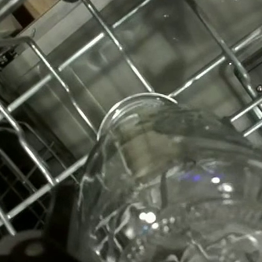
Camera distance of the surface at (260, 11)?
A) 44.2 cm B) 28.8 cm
B
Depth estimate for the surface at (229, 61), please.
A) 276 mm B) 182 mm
A
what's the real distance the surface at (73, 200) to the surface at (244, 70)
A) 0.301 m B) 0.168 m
B
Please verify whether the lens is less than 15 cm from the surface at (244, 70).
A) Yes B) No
B
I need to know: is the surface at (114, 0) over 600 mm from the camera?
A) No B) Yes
A
